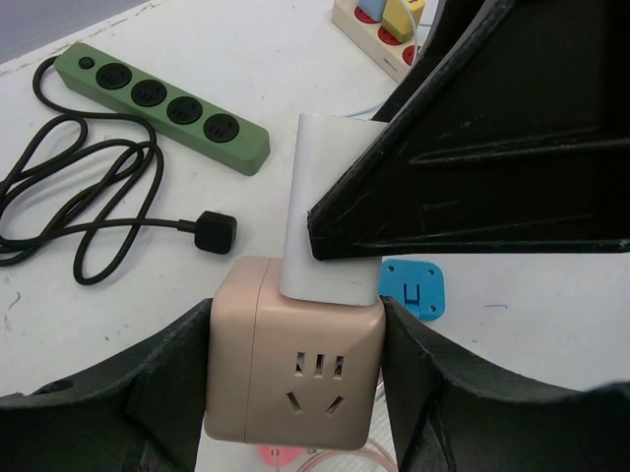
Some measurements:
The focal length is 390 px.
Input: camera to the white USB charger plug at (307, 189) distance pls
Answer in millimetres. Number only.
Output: 111
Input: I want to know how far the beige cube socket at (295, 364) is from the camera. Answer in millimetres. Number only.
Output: 118
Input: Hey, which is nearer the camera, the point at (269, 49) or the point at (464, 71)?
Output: point at (464, 71)
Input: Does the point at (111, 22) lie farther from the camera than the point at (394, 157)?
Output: Yep
